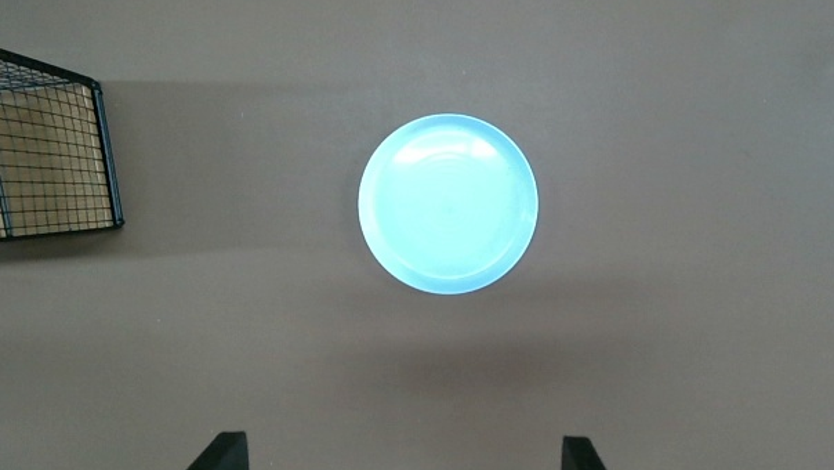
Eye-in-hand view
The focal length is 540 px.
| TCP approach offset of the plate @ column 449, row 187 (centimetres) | 41 |
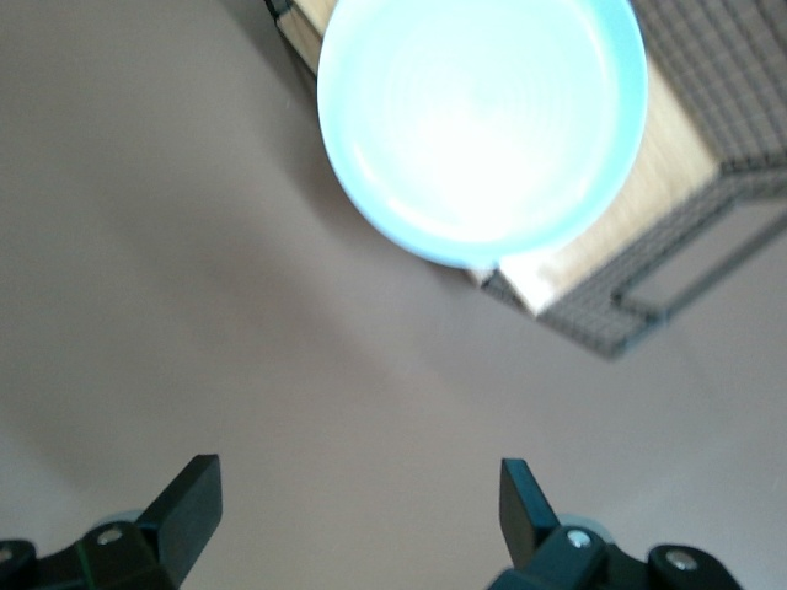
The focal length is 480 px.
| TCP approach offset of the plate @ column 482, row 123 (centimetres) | 13 |
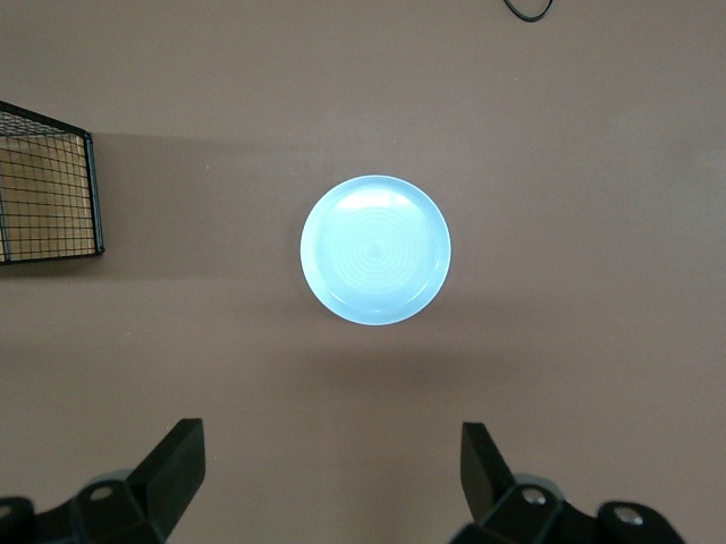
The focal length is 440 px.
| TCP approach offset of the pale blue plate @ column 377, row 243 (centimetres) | 40 |
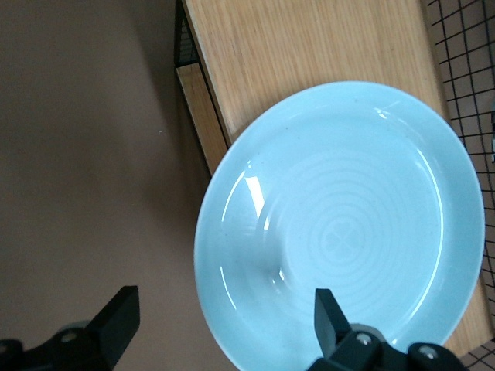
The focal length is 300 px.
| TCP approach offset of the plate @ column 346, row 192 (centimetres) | 2 |
